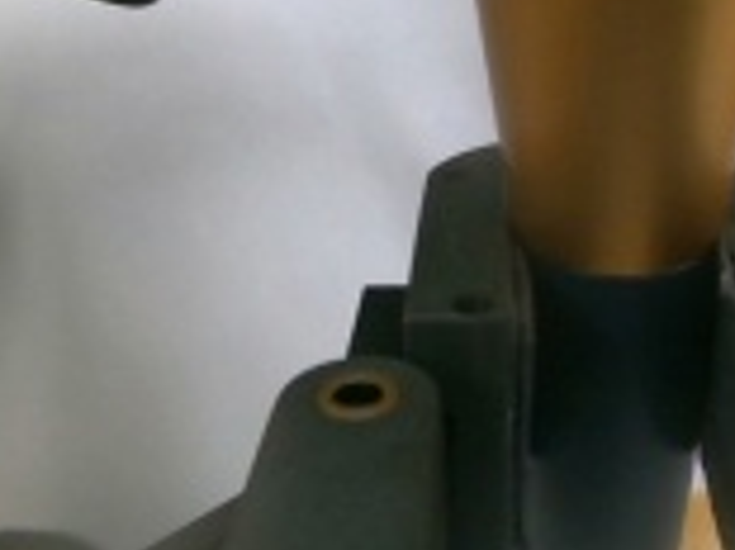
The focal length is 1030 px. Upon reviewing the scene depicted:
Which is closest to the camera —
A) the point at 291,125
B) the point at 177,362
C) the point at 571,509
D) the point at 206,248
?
the point at 571,509

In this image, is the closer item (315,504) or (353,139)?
(315,504)

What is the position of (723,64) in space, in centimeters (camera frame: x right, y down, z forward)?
(2.4, -1.4, 6.6)

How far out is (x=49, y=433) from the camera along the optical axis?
0.851 feet

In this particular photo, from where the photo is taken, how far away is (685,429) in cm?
8.9

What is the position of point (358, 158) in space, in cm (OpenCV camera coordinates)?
(-0.2, -3.4, 30.0)

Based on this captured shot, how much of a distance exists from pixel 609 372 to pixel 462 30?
0.26 meters

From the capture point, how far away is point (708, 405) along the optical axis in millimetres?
88

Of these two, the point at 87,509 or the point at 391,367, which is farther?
the point at 87,509

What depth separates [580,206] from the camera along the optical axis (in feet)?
0.25

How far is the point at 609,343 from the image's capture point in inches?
3.29

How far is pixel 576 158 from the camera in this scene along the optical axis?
2.89 inches

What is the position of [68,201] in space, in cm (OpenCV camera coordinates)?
(-8.7, -2.3, 31.8)

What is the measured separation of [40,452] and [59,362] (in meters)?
0.03

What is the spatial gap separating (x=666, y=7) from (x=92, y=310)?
0.790 feet

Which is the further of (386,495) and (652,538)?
(652,538)

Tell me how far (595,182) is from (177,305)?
214mm

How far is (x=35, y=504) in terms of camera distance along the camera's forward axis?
24.6cm

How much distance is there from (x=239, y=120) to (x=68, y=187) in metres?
0.05

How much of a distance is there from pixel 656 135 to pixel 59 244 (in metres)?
0.26

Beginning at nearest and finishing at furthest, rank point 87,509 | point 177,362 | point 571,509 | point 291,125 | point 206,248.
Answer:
point 571,509 → point 87,509 → point 177,362 → point 206,248 → point 291,125

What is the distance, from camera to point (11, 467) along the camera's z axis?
0.839 feet

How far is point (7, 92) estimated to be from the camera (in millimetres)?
366
